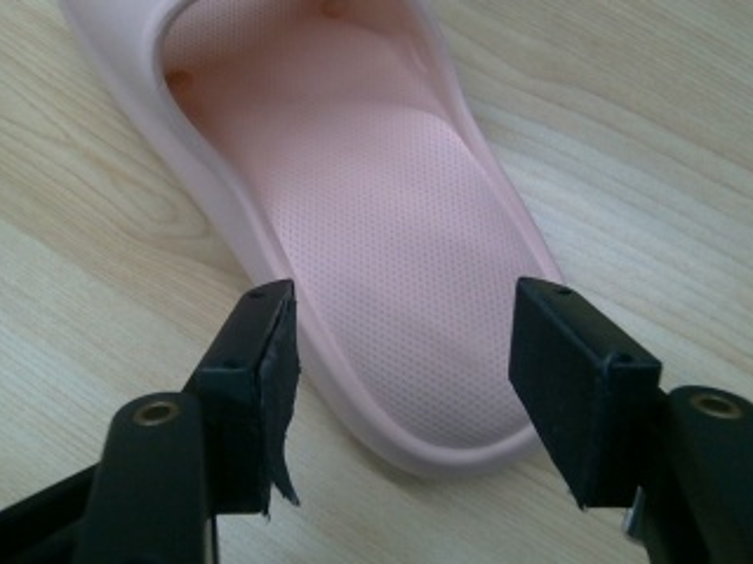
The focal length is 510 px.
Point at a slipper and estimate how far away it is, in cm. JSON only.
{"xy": [290, 97], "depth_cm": 18.4}
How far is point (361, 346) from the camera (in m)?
0.15
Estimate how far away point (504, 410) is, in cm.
14.9
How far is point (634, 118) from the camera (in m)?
0.20
